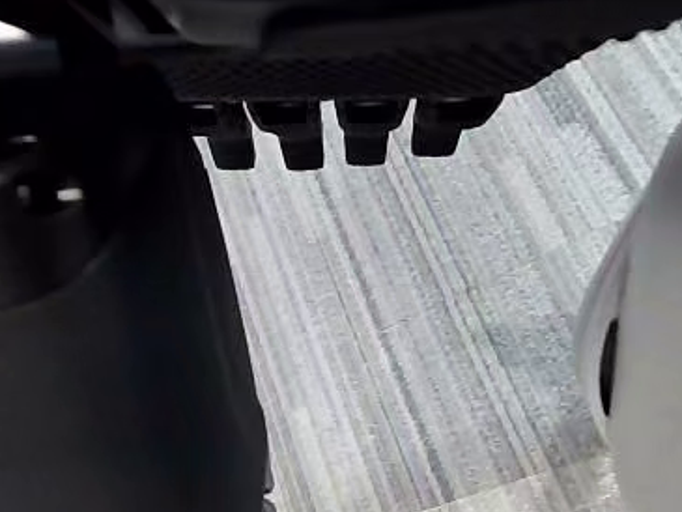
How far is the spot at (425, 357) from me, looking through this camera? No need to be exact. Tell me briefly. Its depth is about 602 millimetres.
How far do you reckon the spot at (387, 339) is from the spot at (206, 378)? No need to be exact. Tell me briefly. Looks like 568 millimetres.
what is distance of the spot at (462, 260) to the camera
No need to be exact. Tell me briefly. Close to 607 millimetres.
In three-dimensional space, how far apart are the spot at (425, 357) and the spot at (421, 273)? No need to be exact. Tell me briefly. Somewhere around 90 millimetres.
